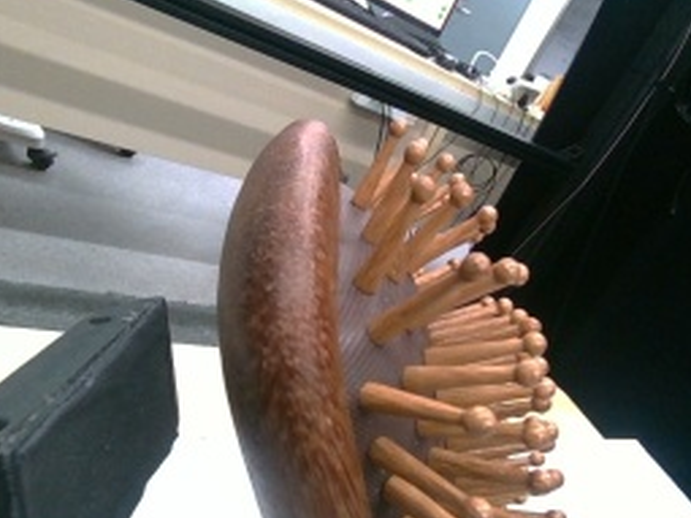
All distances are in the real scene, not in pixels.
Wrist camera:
Q: Can you measure the point at (17, 126) to the point at (201, 71)?
A: 0.69 m
Q: Between the point at (632, 419) and the point at (117, 155), which is at greater depth?
A: The point at (117, 155)
Q: Estimate the distance between the camera and the point at (17, 126).
A: 1.62 m
